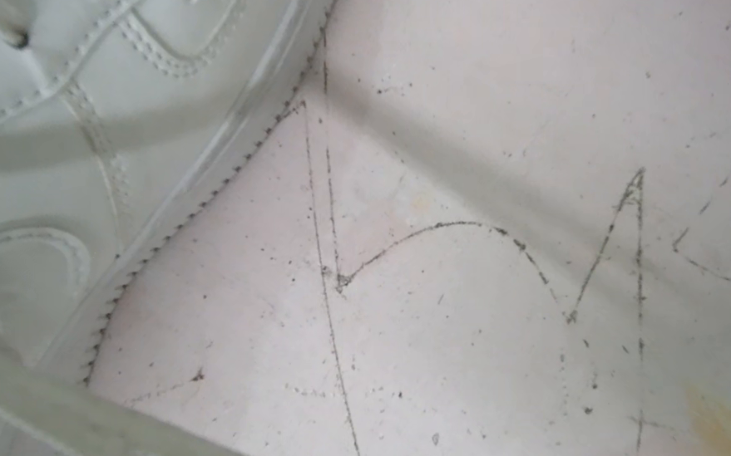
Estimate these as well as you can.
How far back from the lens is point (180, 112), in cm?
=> 13.7 cm
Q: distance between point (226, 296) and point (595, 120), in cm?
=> 12.7 cm
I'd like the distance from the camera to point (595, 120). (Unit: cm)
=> 17.1 cm
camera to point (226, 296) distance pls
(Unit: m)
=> 0.179 m
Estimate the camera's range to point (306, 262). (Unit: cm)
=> 17.7 cm
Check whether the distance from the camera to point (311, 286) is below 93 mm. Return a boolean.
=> false
